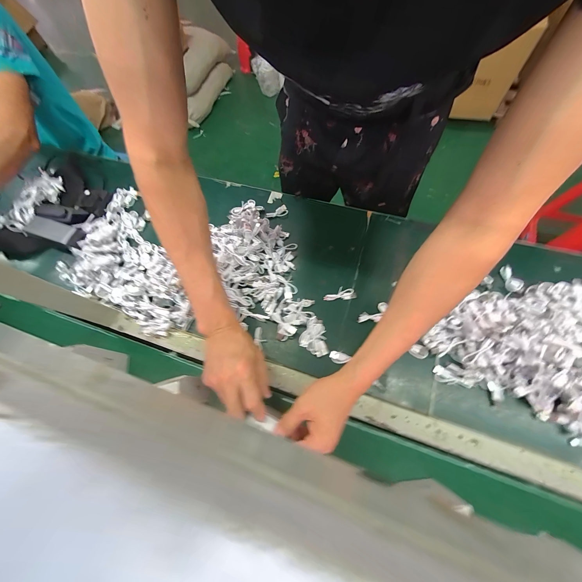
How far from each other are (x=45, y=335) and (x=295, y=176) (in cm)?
70.8

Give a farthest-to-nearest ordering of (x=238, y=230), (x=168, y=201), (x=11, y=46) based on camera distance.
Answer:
(x=11, y=46) → (x=238, y=230) → (x=168, y=201)

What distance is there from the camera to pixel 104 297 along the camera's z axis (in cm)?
55.3

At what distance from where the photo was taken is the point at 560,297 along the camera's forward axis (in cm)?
44.3

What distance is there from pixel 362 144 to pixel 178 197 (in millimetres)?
419

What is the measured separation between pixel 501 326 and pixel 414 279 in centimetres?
21.2

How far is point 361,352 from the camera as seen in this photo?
34.3 cm

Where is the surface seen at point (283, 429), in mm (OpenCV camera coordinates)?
(-11, 193, 350)

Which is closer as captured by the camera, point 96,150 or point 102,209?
point 102,209

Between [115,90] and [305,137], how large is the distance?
0.392 metres

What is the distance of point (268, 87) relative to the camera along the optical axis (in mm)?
1967

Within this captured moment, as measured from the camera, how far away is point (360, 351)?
1.133 feet

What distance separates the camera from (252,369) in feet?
1.190

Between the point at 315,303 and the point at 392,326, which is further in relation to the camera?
the point at 315,303

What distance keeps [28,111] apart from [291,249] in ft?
2.551

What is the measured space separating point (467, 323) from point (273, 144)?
6.188 ft

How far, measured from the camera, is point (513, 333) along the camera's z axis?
0.420 meters

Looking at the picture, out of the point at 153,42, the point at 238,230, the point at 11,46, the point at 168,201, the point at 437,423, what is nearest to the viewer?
the point at 153,42

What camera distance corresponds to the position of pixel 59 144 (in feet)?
2.548

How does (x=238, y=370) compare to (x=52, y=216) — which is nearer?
(x=238, y=370)

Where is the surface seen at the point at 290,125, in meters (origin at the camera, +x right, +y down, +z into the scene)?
(0.000, -0.376, 0.570)

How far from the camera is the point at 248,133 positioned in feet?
6.286

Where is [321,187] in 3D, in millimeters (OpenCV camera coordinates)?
(79, -272, 658)
